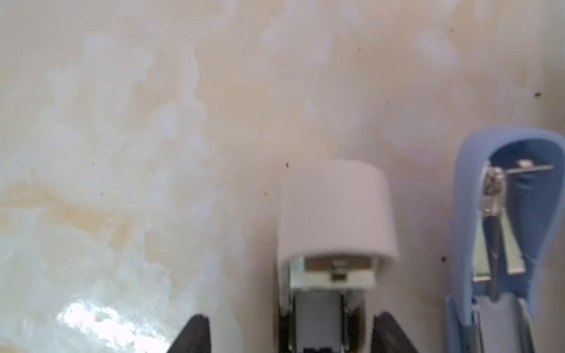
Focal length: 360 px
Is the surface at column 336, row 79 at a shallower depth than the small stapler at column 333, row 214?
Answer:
No
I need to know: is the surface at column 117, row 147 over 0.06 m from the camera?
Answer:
Yes
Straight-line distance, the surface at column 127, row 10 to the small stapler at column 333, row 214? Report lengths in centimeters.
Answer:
Around 11.7 cm.
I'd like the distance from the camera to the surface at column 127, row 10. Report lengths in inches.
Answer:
5.2 in from the camera.
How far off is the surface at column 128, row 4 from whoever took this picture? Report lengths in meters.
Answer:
About 0.131 m.
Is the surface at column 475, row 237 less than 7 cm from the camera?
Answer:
No
